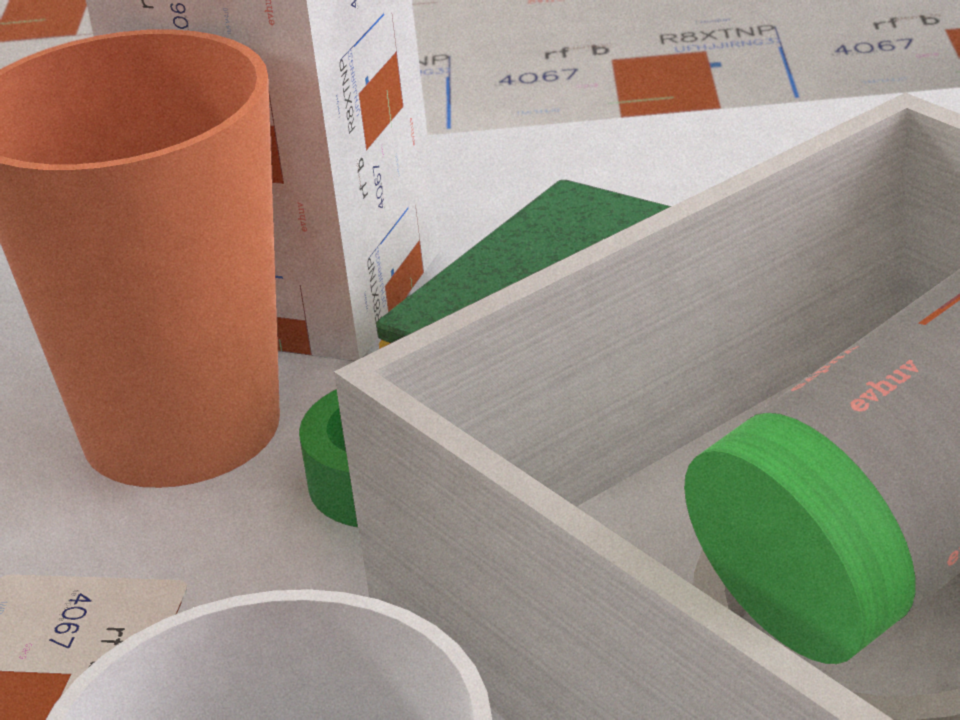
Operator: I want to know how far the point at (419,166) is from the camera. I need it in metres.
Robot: 0.66
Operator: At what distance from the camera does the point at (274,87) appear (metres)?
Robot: 0.59
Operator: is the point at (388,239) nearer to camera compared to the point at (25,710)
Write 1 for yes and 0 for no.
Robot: 0
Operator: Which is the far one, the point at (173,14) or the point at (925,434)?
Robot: point at (173,14)
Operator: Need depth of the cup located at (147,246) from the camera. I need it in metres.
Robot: 0.53
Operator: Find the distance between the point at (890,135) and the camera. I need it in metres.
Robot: 0.58
